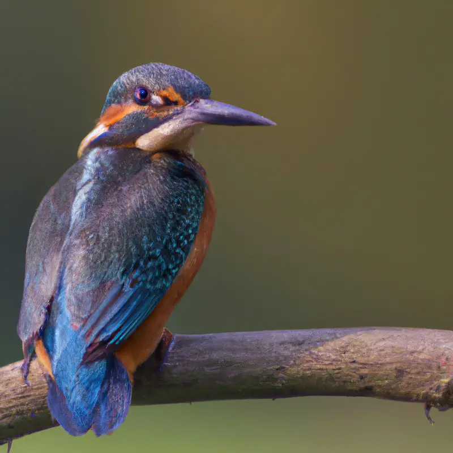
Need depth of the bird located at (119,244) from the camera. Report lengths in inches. It's roughly 14.0 in from the lens.
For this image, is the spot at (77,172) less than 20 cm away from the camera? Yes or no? No
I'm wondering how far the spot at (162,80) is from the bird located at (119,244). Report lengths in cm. I get 7.0 cm.
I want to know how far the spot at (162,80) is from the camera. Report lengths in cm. The spot at (162,80) sits about 38.5 cm away.
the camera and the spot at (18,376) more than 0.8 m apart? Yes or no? No
